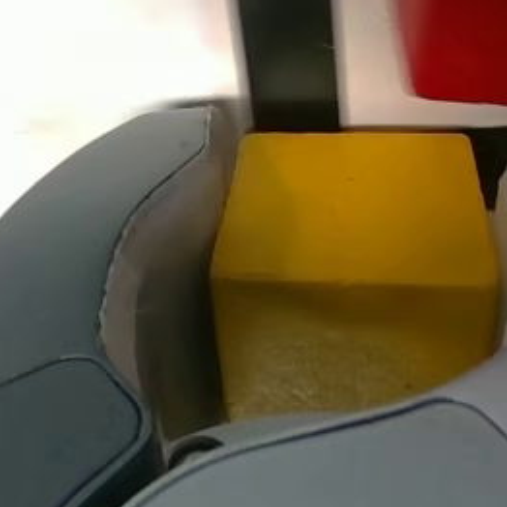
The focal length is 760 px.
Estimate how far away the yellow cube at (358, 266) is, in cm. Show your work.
Real size ≈ 4.0 cm
Edges: (211, 279), (495, 255)
Size in pixels = √((495 − 211)² + (279 − 255)²) = 285 px
Depth = focal length × real size ÷ size in pixels = 760 × 4.0 ÷ 285 = 10.7 cm
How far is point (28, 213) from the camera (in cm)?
9.8
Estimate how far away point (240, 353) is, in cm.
11.7
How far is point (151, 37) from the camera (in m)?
0.14
